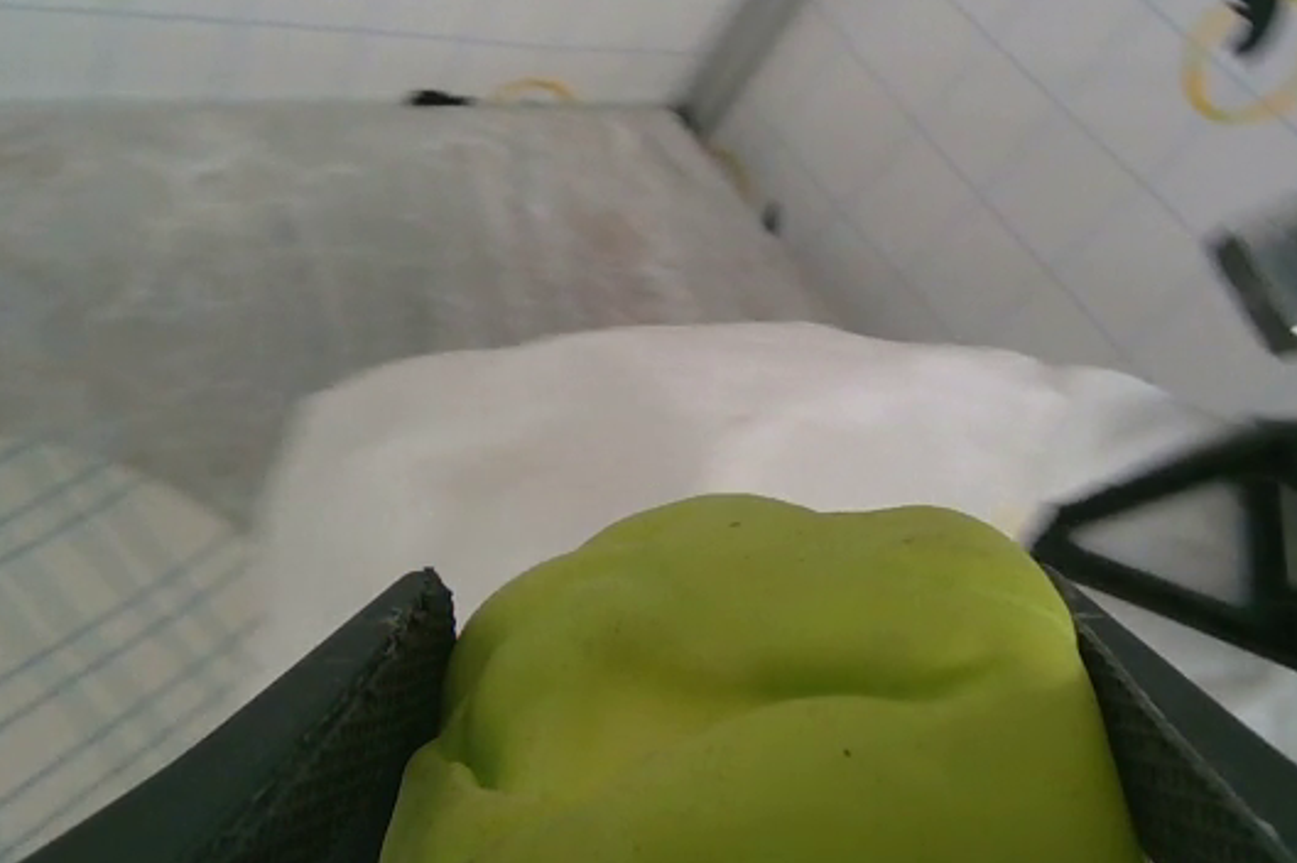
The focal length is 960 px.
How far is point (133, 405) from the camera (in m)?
0.379
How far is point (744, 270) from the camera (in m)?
0.670
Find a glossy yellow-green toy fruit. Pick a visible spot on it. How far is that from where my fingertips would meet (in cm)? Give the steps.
Where the fingertips would meet: pixel (726, 622), depth ≈ 9.6 cm
Glossy yellow-green toy fruit: pixel (753, 704), depth ≈ 7.9 cm
Forward = object depth - fingertip depth = 7.9 - 9.6 = -1.7 cm
Right of the fingertips ≈ 0.2 cm
Down from the fingertips ≈ 0.1 cm
Straight-line distance = √(forward² + right² + down²) = √((-1.7)² + 0.2² + 0.1²) = 1.7 cm
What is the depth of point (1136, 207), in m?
0.619
